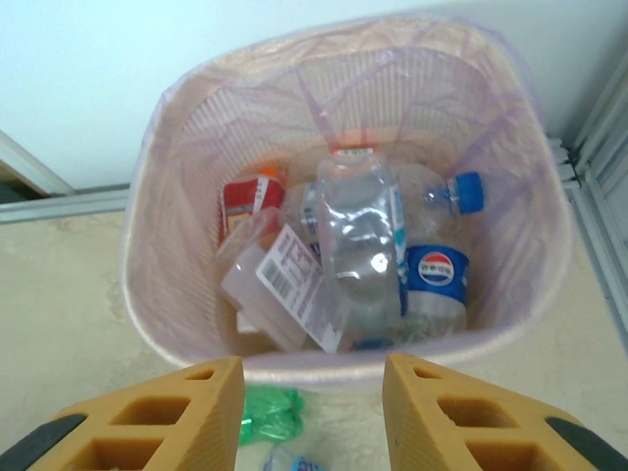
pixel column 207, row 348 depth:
25.3 centimeters
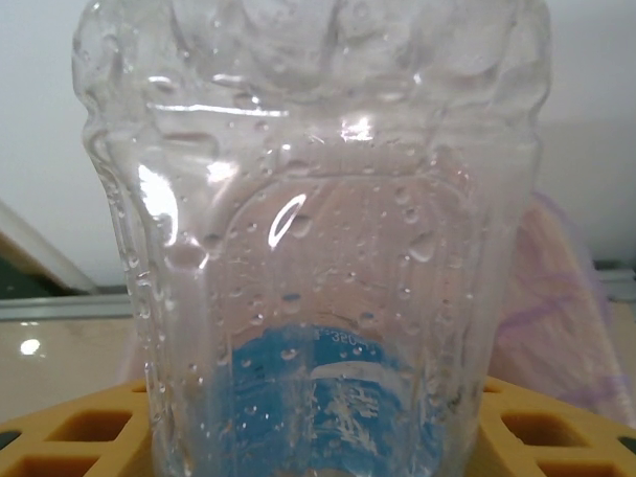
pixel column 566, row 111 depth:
41.7 centimeters
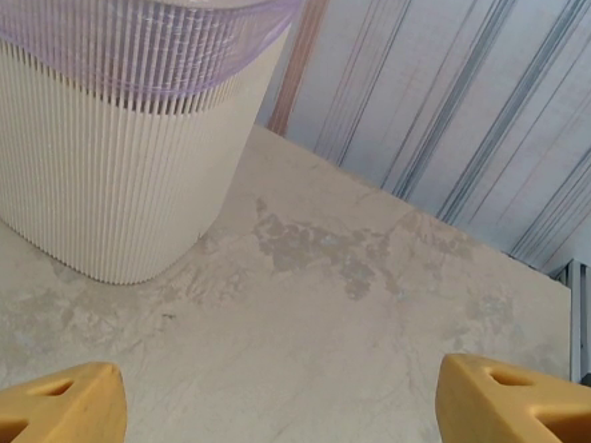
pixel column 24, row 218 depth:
46.7 centimeters
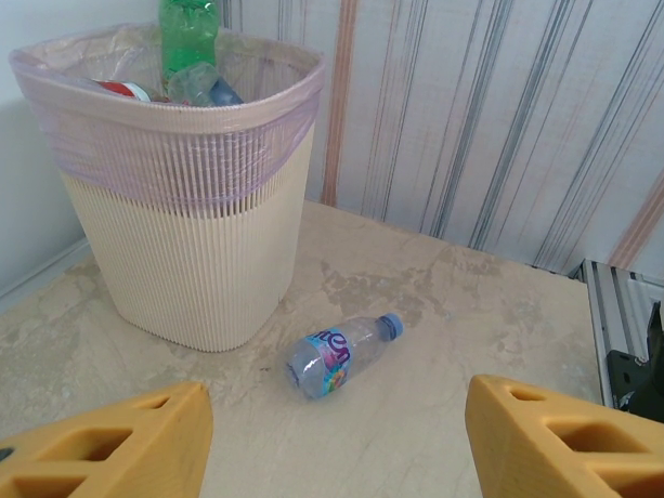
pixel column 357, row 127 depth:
75.3 centimeters
